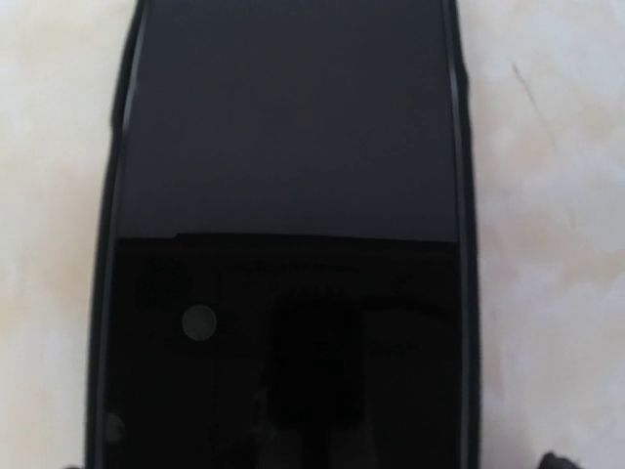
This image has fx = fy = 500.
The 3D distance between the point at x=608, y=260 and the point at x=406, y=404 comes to 2 inches.
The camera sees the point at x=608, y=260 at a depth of 4 inches.
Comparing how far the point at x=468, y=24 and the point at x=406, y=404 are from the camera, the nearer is the point at x=406, y=404.
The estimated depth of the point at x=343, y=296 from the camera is 4 inches.
